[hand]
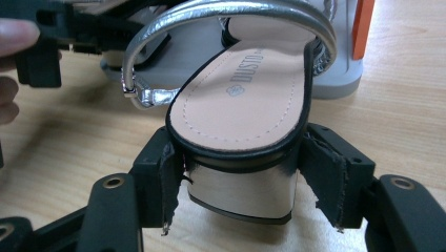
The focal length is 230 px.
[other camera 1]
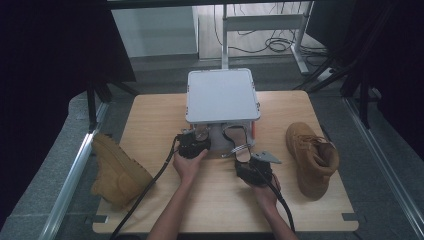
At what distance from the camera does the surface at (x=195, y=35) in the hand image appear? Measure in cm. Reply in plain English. Its depth is about 24.0 cm.
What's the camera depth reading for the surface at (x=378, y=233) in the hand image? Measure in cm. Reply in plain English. The depth is 6.1 cm.
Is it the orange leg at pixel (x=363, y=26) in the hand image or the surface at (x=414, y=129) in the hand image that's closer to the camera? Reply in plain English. The surface at (x=414, y=129) in the hand image is closest.
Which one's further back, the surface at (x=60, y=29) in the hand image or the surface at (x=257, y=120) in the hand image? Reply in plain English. That would be the surface at (x=60, y=29) in the hand image.
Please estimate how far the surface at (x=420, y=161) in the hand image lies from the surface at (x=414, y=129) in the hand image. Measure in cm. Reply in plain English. Close to 2.2 cm.
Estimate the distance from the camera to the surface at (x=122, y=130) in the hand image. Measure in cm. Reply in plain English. Depth: 18.4 cm.
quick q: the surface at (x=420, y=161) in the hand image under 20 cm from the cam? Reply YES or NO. YES
